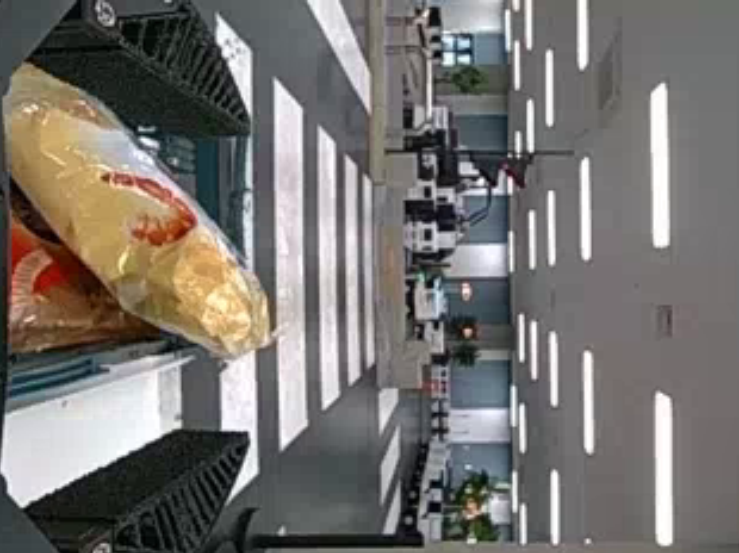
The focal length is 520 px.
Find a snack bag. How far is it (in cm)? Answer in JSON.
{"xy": [120, 213], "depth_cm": 27.1}
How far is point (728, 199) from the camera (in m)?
3.108
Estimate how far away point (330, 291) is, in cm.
429.6
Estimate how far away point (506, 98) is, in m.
12.939
